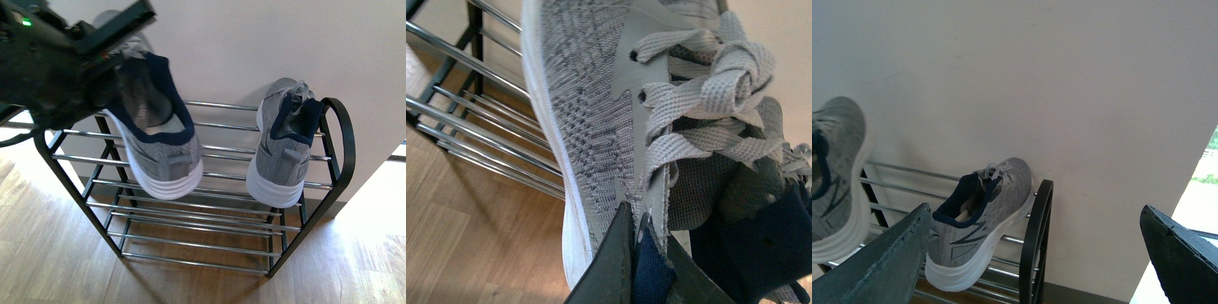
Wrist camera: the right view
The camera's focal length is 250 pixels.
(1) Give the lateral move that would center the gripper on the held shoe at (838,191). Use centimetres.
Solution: 23.6 left
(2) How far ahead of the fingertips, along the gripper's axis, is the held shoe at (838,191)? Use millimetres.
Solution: 179
